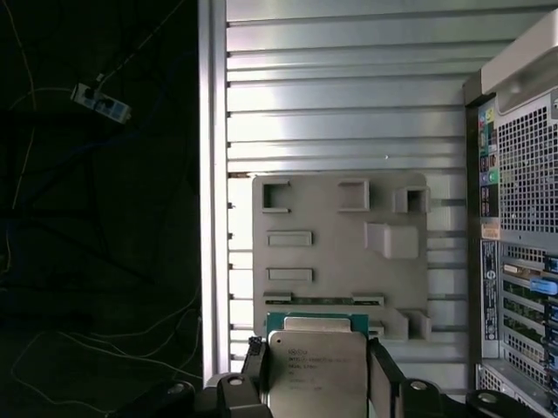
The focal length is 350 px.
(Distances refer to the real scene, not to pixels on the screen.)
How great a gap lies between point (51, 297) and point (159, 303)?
1.450 ft

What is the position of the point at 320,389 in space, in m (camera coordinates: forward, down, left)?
(0.144, 0.073, -0.018)

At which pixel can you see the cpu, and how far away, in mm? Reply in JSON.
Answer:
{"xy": [315, 370], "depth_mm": 144}

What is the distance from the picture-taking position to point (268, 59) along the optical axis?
1.469ft

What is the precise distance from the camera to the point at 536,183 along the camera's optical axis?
12.32 inches

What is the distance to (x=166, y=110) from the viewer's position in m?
1.27

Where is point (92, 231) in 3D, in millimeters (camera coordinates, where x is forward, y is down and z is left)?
(1300, 59, 699)

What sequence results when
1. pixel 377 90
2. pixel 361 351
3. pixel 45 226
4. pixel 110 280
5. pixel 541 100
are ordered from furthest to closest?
pixel 110 280 > pixel 45 226 > pixel 377 90 > pixel 541 100 > pixel 361 351

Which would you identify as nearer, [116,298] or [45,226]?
[45,226]

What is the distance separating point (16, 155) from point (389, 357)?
1616mm

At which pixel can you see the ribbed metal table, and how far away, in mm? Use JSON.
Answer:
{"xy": [349, 104], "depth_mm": 439}

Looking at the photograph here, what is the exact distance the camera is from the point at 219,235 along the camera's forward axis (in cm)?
45.5

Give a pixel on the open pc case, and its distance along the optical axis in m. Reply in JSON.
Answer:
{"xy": [523, 218], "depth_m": 0.331}

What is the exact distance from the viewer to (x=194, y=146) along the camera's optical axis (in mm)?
1264

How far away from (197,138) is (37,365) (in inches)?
43.44

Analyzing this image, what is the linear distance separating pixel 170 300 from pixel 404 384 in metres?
1.29

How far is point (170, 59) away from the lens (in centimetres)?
126.6

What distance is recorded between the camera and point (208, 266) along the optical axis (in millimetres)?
453

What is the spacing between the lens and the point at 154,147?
1.27 meters

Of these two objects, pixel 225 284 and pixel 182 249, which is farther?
pixel 182 249

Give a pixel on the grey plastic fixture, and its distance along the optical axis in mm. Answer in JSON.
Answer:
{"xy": [341, 253], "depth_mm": 435}
